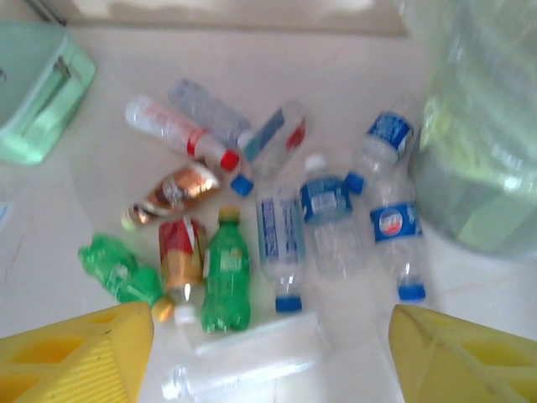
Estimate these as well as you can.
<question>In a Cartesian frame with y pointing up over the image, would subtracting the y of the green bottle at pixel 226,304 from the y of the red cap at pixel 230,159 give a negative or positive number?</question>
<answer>positive</answer>
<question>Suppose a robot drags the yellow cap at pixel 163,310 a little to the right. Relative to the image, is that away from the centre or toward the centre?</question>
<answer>toward the centre</answer>
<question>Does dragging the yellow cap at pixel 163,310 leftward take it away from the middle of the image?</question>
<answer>yes</answer>
